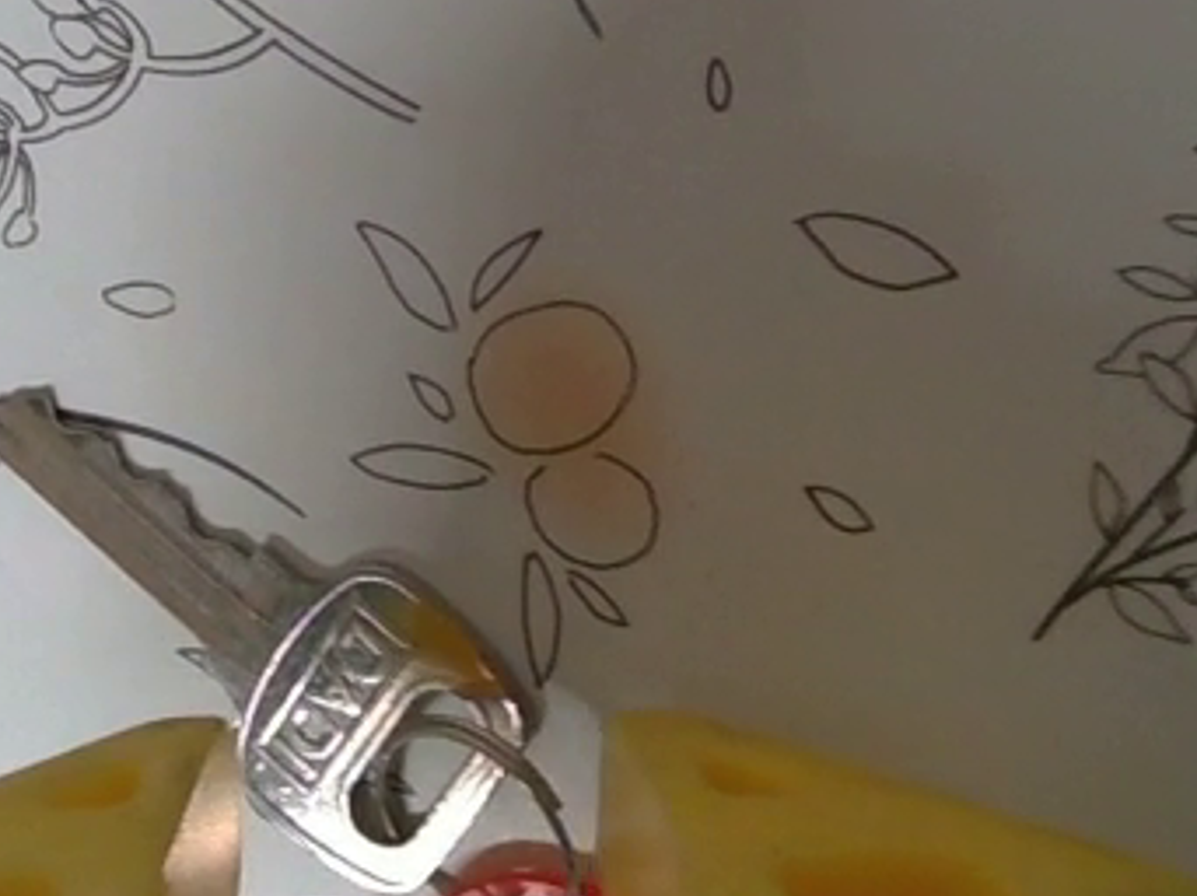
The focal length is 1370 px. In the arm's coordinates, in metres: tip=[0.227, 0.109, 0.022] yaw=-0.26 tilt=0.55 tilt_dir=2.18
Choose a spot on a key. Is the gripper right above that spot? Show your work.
Key: pixel (327, 659)
Spot straight below the gripper: (481, 710)
Offset right in the picture: about -0.013 m
Offset up in the picture: about 0.002 m
Picture right, in the arm's axes = (cos(yaw), sin(yaw)) = (cos(-0.26), sin(-0.26)) = (0.966, -0.257)
Picture up, in the arm's axes = (-sin(yaw), cos(yaw)) = (0.257, 0.966)
Move = offset right * picture right + offset up * picture up = -0.013 * (0.966, -0.257) + 0.002 * (0.257, 0.966) = (-0.012, 0.005) m
New position = tip + move = (0.227, 0.109) + (-0.012, 0.005) = (0.215, 0.114) m
Length of the move = sqrt((-0.012)^2 + 0.005^2) = 0.013 m
Lined up (within 0.02 m)? 0.013 < 0.02, so yes
